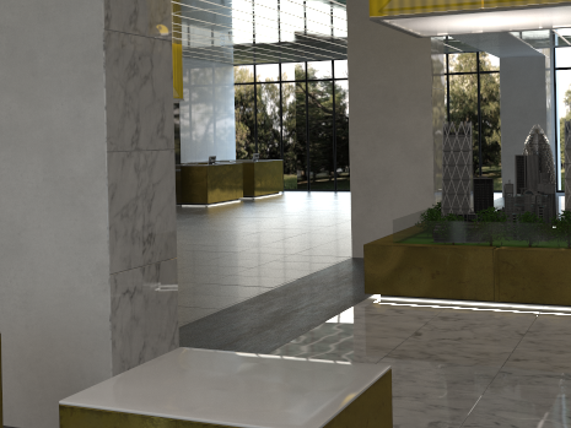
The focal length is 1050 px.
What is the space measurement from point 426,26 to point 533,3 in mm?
2385

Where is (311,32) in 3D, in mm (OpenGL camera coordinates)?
(807, 5980, -35237)

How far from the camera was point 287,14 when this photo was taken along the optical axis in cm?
2968

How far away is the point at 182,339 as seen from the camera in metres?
13.0

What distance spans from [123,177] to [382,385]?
346 centimetres

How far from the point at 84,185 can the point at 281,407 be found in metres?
3.83

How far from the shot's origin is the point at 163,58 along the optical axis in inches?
373

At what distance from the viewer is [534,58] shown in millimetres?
42705

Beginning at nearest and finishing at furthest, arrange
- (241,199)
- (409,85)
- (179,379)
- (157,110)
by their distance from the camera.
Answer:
(179,379) < (157,110) < (409,85) < (241,199)

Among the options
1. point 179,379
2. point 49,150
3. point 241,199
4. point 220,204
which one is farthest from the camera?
point 241,199

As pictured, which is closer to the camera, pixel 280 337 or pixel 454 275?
pixel 280 337

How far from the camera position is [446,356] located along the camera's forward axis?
40.6 feet

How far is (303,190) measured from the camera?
48889mm

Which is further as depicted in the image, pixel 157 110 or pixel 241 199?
pixel 241 199

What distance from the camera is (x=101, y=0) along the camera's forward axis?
328 inches

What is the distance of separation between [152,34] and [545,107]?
3525cm

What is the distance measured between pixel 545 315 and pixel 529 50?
85.4 feet

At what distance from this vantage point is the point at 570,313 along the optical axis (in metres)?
15.5

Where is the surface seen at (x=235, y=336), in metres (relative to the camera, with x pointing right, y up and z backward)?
(-0.65, -1.52, -13.27)

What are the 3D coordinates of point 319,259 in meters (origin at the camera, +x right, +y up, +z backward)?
(0.61, -0.89, -21.74)

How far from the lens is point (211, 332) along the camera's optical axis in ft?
44.3

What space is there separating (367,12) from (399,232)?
672 cm

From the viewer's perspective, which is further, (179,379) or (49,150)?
(49,150)
